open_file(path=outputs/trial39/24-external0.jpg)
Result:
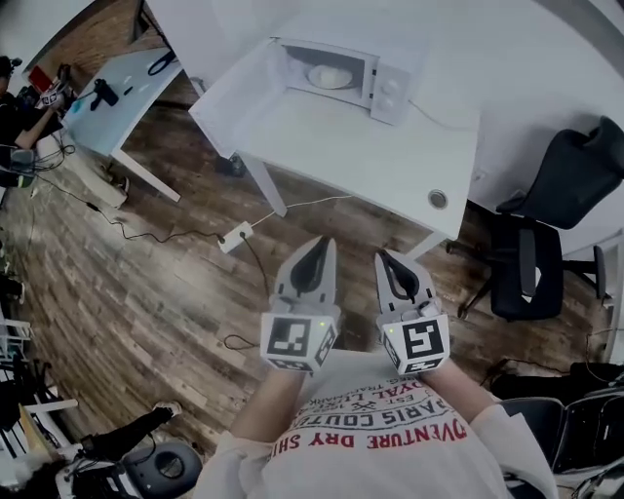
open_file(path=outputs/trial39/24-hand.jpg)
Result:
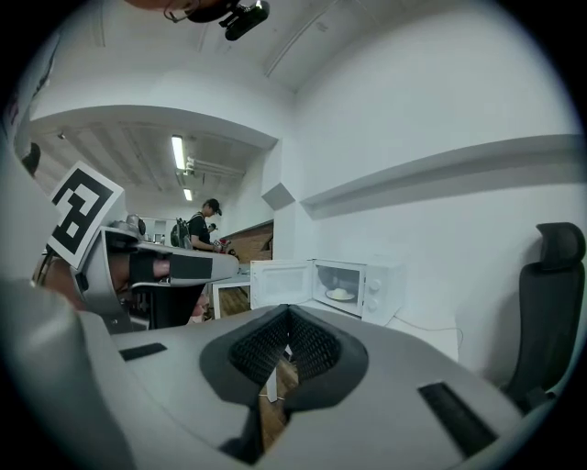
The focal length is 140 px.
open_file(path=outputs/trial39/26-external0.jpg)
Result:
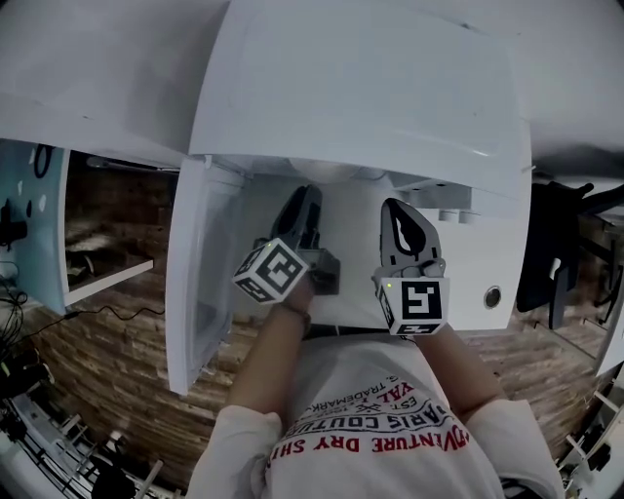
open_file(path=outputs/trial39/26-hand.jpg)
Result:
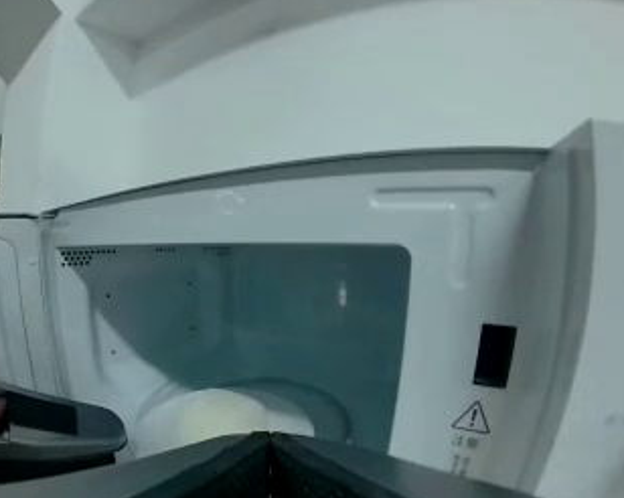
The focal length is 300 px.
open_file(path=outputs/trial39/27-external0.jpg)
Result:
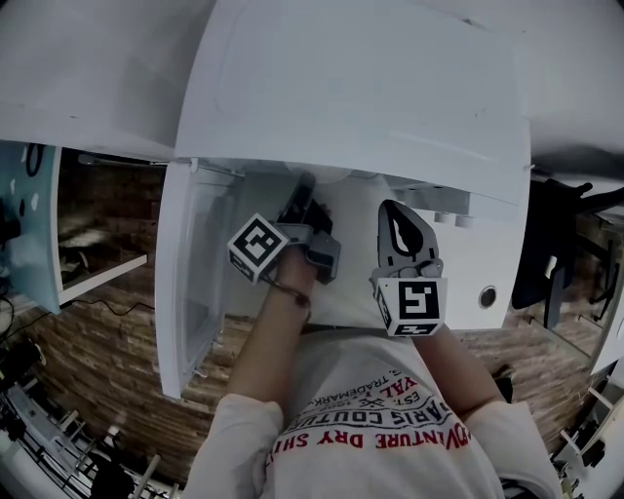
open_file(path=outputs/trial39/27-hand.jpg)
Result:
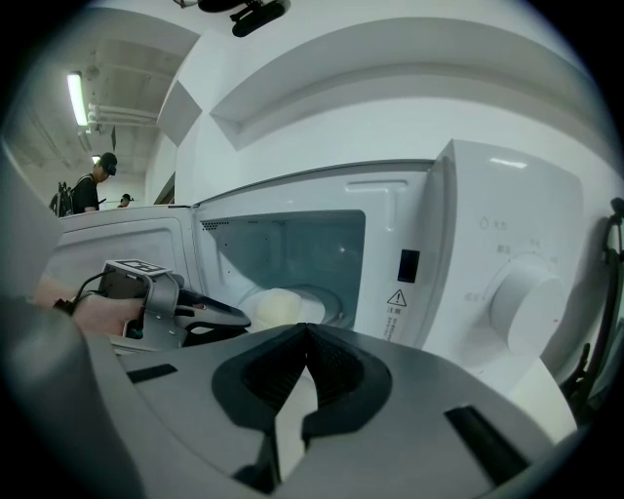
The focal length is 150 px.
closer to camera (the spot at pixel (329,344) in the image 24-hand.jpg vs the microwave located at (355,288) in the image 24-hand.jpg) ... The spot at pixel (329,344) in the image 24-hand.jpg
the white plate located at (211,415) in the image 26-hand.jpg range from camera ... 21.1 centimeters
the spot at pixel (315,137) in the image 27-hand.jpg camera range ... 38.8 centimeters
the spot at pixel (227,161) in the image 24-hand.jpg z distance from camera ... 297.3 centimeters
